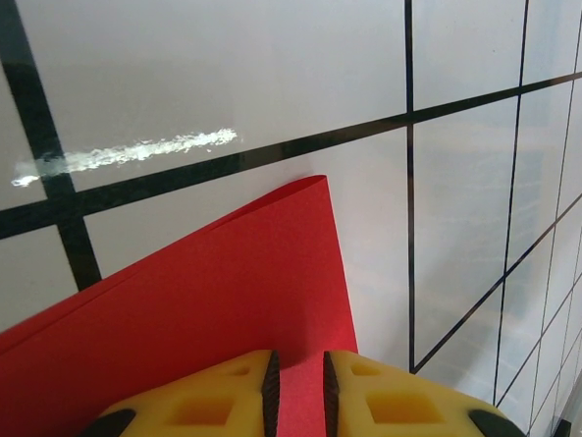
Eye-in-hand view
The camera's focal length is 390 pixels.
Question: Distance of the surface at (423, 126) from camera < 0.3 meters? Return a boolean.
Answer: True

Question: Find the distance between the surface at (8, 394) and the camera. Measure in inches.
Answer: 2.2 inches or so.

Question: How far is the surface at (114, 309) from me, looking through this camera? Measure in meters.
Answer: Roughly 0.066 meters from the viewpoint.

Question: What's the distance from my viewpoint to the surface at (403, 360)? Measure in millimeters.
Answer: Around 147 millimeters.

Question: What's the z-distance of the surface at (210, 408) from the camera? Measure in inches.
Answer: The surface at (210, 408) sits about 2.8 inches away.

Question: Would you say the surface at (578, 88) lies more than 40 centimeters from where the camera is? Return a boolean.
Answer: False

